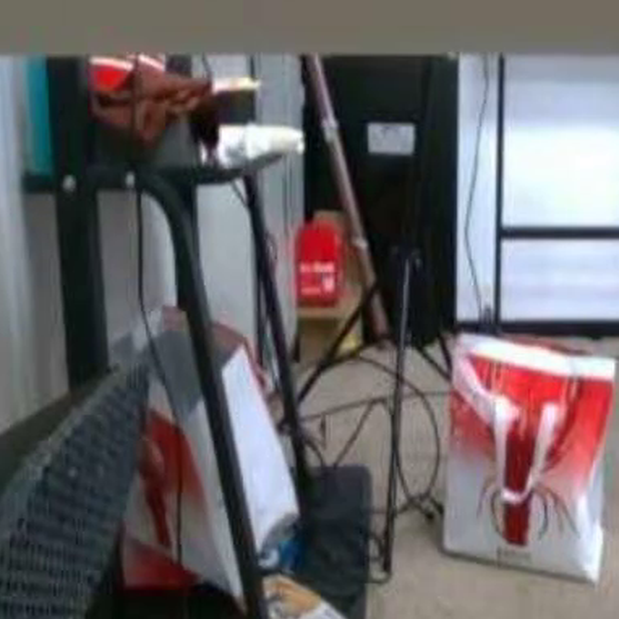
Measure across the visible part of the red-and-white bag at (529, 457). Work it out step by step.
Physical size ≈ 28.0 cm
Edge pixels: (449, 452), (601, 463)
Size in the image = √((601 - 449)² + (463 - 452)²) = 152 px
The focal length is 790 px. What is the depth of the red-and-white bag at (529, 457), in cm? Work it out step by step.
Depth = focal length × physical size / size in the image = 790 × 28.0 / 152 = 145.5 cm
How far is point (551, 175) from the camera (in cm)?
296.7
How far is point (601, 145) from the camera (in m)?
2.95
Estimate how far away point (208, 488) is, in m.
1.07
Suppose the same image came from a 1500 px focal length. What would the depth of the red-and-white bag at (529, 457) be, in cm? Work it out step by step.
Depth = focal length × physical size / size in the image = 1500 × 28.0 / 152 = 276.3 cm
